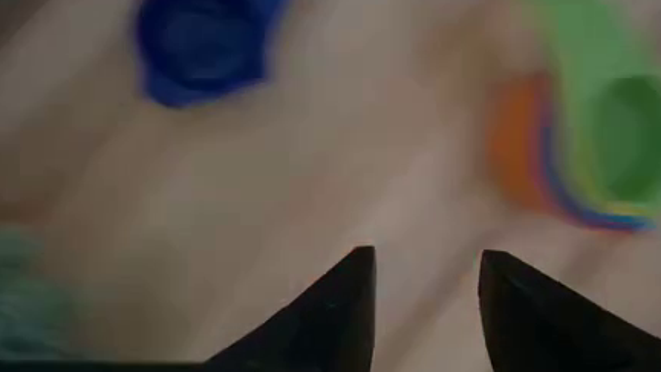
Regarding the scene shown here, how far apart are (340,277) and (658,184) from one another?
0.192 metres

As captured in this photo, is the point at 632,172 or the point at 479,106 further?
the point at 479,106

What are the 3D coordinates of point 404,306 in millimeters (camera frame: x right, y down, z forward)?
(40, 64, 260)

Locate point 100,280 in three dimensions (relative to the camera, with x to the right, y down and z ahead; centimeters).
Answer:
(-10.1, 4.2, 23.3)

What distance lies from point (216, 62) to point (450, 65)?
4.55 inches

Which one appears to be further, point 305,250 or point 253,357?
point 305,250

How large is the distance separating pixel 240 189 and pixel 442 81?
11.5 centimetres

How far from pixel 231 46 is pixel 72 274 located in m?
0.122

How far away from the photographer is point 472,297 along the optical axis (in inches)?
10.49

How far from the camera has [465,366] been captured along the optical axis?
27.0 centimetres

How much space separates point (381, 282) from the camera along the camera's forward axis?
0.841ft

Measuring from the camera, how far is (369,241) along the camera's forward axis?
254 mm

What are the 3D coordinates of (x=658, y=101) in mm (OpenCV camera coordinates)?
(150, -39, 209)

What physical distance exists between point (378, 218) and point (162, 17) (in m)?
0.133

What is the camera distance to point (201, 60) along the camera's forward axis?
0.726ft

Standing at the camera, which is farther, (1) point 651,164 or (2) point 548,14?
(1) point 651,164

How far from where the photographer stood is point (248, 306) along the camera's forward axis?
0.246m

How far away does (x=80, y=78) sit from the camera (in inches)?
8.83

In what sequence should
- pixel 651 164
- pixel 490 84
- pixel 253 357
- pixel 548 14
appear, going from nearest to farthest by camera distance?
pixel 253 357, pixel 548 14, pixel 651 164, pixel 490 84

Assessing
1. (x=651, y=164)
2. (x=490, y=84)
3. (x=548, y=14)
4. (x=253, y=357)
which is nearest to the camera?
(x=253, y=357)

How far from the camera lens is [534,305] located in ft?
0.239

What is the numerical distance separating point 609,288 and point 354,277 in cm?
26.1

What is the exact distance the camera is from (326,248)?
0.250 meters
